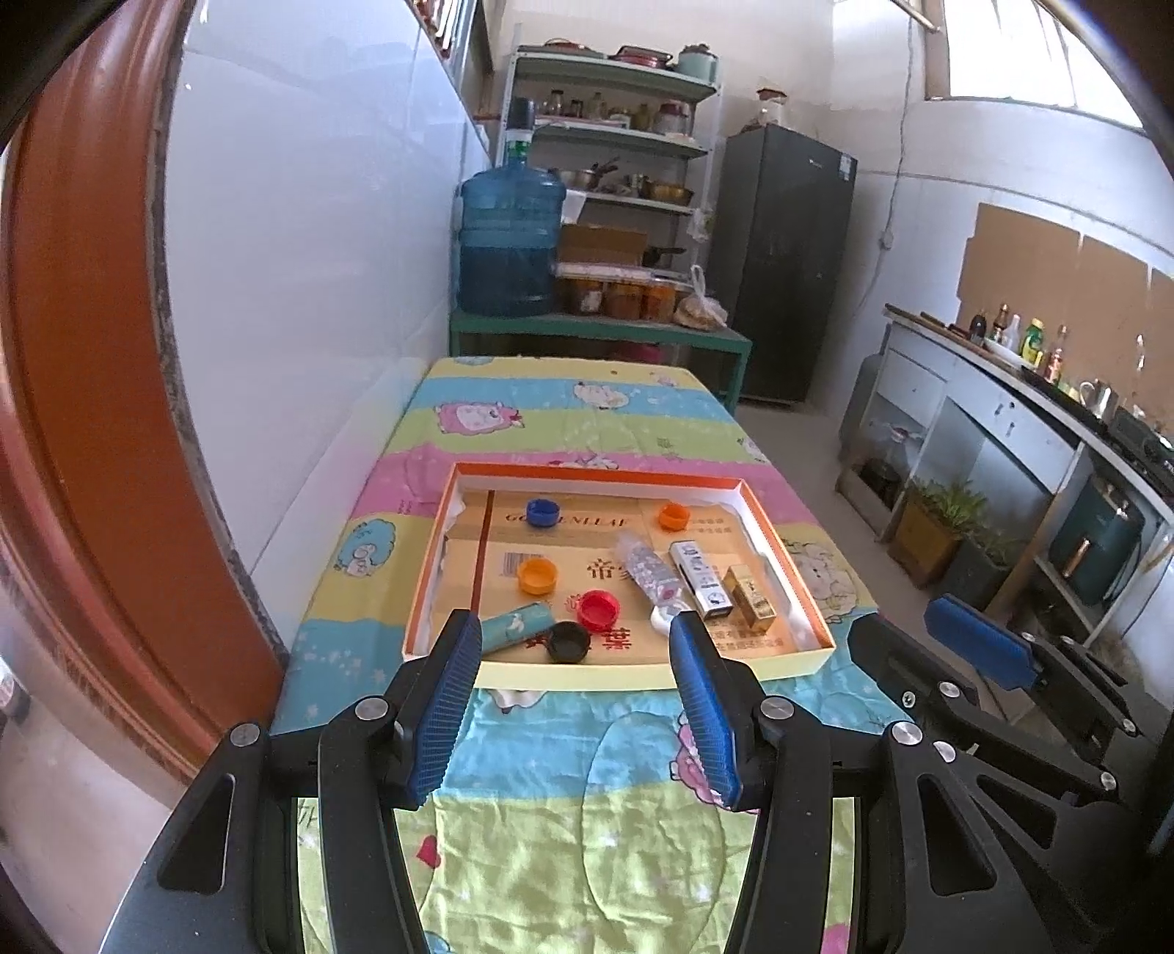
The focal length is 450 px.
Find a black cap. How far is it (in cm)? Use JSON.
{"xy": [569, 639], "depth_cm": 30.7}
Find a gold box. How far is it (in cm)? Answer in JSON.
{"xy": [748, 597], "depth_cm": 34.2}
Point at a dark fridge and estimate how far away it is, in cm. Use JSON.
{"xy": [793, 264], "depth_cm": 183.1}
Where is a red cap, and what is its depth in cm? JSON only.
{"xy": [597, 607], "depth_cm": 33.8}
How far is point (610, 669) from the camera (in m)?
0.265
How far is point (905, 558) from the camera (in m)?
1.219
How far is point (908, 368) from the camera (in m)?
1.172
